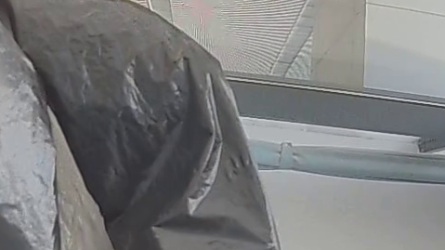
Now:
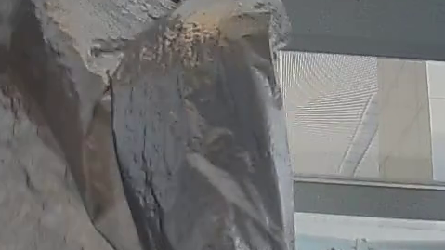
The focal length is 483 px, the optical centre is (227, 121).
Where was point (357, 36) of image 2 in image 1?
out of view
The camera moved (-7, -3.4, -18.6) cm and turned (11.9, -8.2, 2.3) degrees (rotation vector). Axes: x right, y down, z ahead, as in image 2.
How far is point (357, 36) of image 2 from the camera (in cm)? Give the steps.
In image 1: out of view, so can't triangulate
Depth ≈ 84.6 cm
